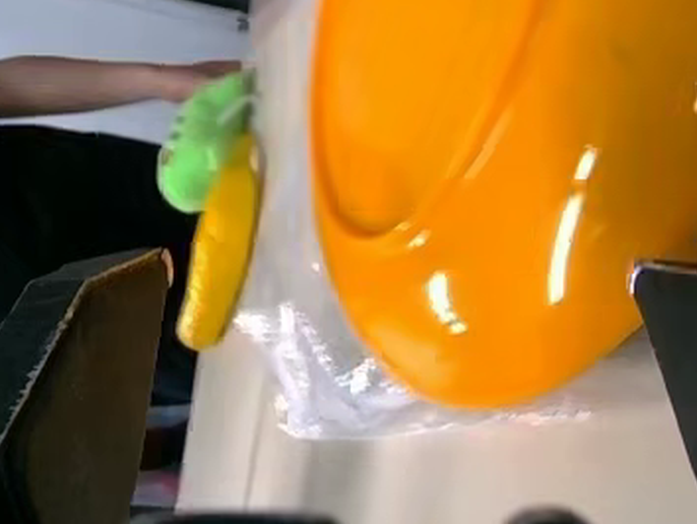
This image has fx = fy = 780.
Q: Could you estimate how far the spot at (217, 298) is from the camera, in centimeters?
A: Close to 46.1 cm.
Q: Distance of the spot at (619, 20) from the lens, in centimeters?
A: Depth: 10.1 cm.
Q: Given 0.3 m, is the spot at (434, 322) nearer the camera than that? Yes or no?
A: Yes
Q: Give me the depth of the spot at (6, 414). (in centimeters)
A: Roughly 6.0 cm.
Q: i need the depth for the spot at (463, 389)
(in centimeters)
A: Approximately 14.3 cm.
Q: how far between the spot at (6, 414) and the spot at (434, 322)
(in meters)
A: Roughly 0.093 m in a straight line.
